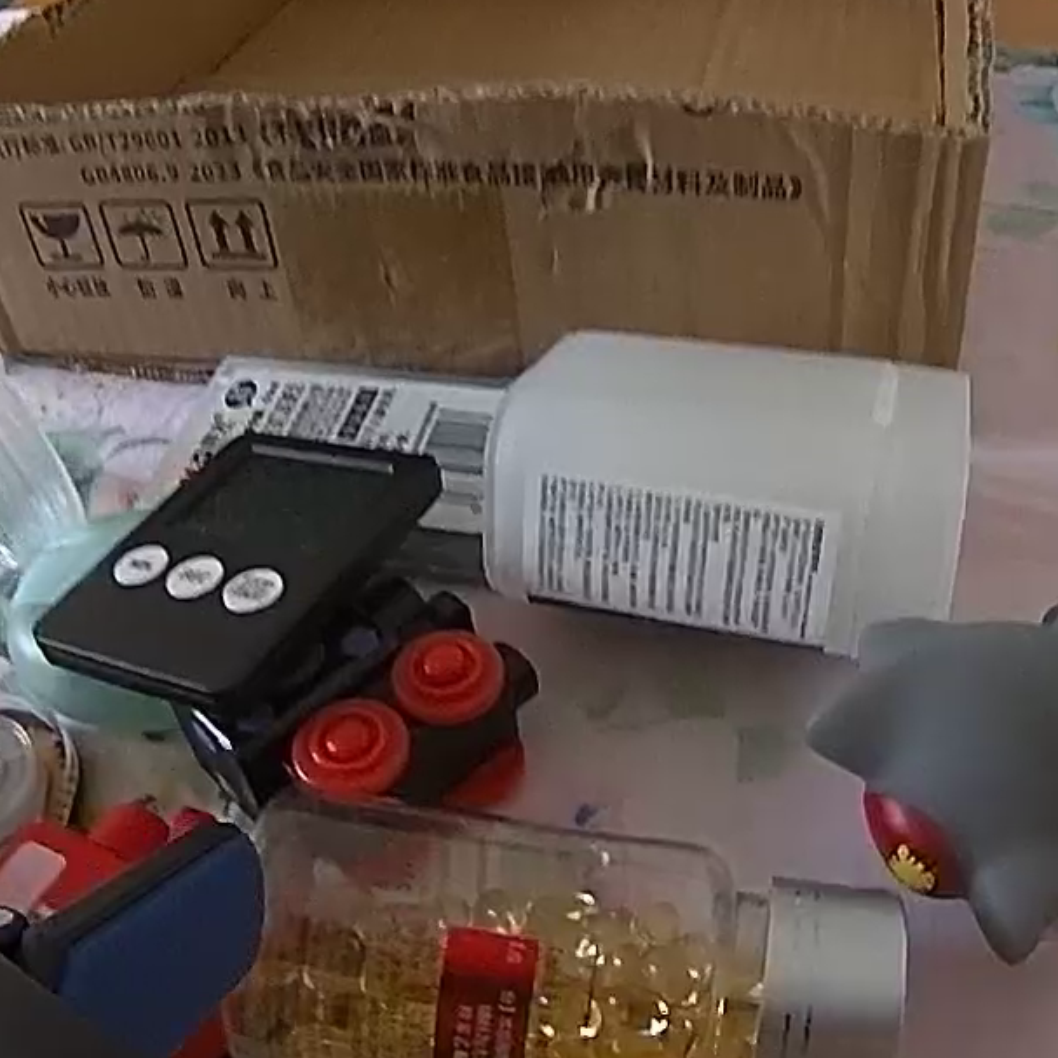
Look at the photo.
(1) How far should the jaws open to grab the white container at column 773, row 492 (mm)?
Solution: 84 mm
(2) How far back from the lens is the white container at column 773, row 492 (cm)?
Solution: 22.6 cm
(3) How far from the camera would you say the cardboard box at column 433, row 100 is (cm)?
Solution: 24.8 cm
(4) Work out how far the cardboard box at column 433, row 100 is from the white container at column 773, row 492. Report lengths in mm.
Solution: 106 mm
